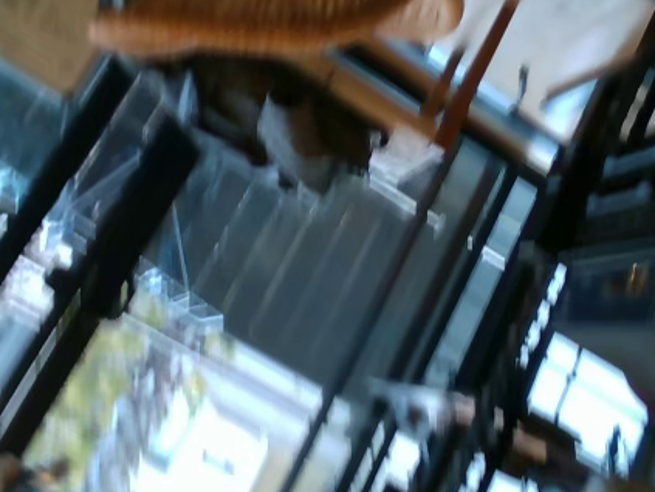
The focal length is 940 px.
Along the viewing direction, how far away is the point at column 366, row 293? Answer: Close to 127.4 in.
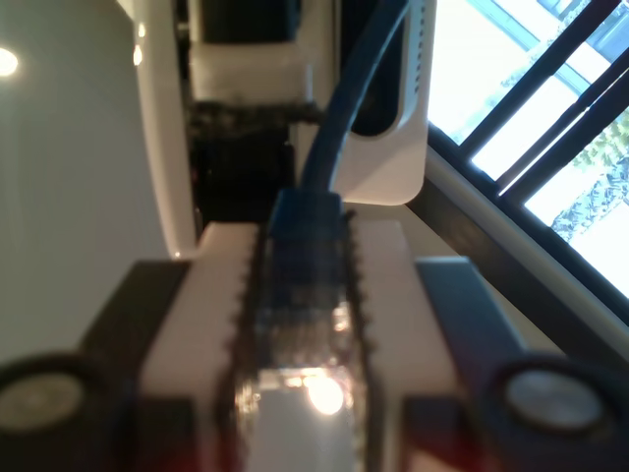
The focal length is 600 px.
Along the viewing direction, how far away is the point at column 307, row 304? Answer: Close to 4.0 in.
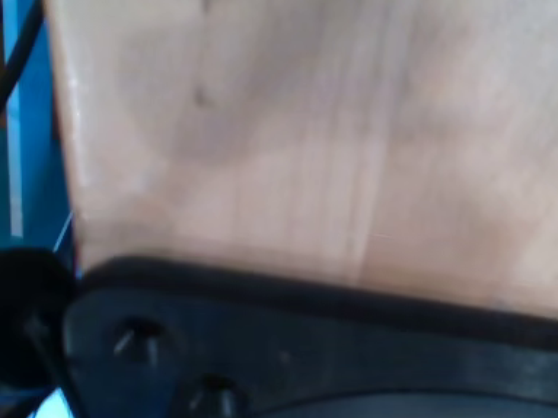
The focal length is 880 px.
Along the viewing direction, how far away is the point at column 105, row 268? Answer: Close to 5.3 in.
